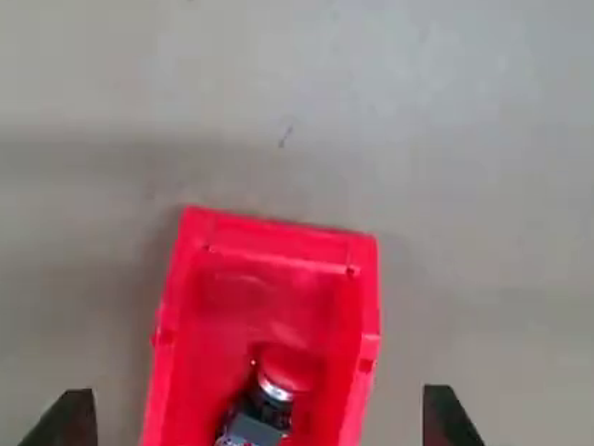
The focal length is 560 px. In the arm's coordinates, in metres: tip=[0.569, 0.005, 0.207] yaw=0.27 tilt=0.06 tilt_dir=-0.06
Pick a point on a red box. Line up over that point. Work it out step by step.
Red box: pixel (250, 283)
Spot straight below the gripper: (265, 253)
Error right in the picture: about -0.010 m
Error up in the picture: about -0.023 m
Picture right, in the arm's axes = (cos(yaw), sin(yaw)) = (cos(0.27), sin(0.27)) = (0.964, 0.267)
Picture up, in the arm's axes = (-sin(yaw), cos(yaw)) = (-0.267, 0.964)
Move = error right * picture right + error up * picture up = -0.010 * (0.964, 0.267) + (-0.023) * (-0.267, 0.964) = (-0.003, -0.025) m
Target = tip + move = (0.569, 0.005) + (-0.003, -0.025) = (0.566, -0.020) m
Distance to move = sqrt((-0.003)^2 + (-0.025)^2) = 0.025 m
Lined up before the move (within 0.02 m)? 0.025 >= 0.02, so no
